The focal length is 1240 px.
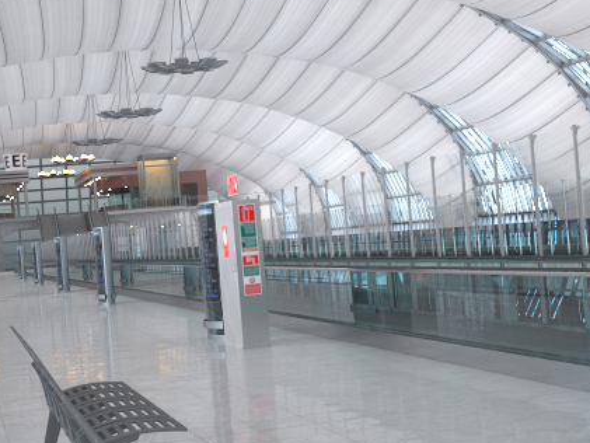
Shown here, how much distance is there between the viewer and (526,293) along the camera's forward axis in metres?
10.4

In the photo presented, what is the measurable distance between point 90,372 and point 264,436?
582 cm

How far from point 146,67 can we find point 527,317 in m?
47.7

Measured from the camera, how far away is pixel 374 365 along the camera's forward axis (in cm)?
1220

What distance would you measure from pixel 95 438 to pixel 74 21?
5954 cm

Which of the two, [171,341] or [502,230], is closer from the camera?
[502,230]

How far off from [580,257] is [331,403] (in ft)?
11.3

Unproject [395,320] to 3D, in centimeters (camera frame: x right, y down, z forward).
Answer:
(110, 107, 1352)

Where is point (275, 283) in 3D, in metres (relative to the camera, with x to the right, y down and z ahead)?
(-0.29, 0.93, 18.55)

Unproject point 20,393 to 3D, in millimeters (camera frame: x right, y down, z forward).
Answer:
(-2709, 1693, 12320)

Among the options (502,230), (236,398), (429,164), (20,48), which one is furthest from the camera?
(20,48)

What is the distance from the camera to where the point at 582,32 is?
52.1 meters

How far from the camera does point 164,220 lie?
122 feet

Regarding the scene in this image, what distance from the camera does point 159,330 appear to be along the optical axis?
19715 mm

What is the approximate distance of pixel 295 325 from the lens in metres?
17.2

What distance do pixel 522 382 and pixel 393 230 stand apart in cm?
788

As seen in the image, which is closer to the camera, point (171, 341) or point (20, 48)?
point (171, 341)

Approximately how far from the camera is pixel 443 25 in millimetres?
64004

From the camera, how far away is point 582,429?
7673mm

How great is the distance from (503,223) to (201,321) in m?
7.94

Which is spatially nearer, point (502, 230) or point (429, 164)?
point (502, 230)

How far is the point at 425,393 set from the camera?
9.90 metres

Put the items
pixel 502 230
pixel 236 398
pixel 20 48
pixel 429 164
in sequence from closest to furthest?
pixel 236 398 → pixel 502 230 → pixel 429 164 → pixel 20 48
